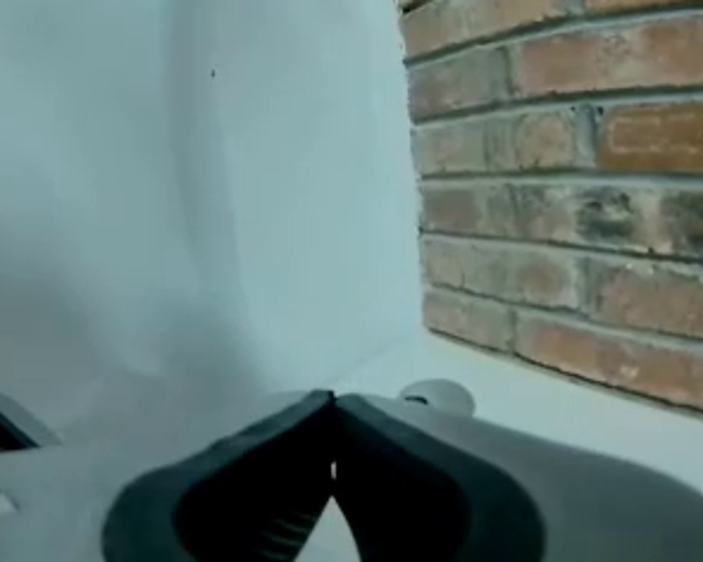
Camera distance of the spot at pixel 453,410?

Around 0.300 meters.

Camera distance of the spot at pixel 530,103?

Around 0.256 meters.

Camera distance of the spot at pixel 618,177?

Around 0.228 meters.

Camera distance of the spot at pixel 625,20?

Around 0.179 meters.

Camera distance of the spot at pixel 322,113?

Around 0.297 meters.

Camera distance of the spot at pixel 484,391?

Around 0.318 meters.

